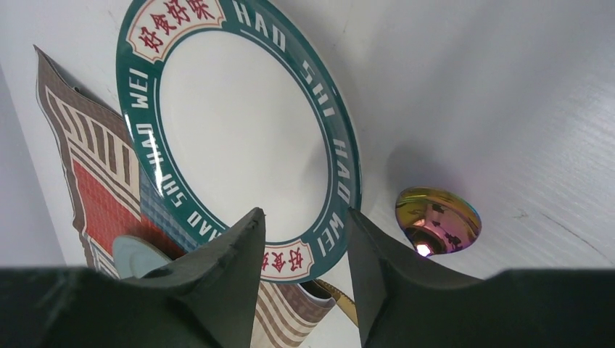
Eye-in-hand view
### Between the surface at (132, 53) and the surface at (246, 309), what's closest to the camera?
the surface at (246, 309)

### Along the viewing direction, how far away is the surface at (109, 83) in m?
0.28 meters

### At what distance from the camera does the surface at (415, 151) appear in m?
0.16 meters

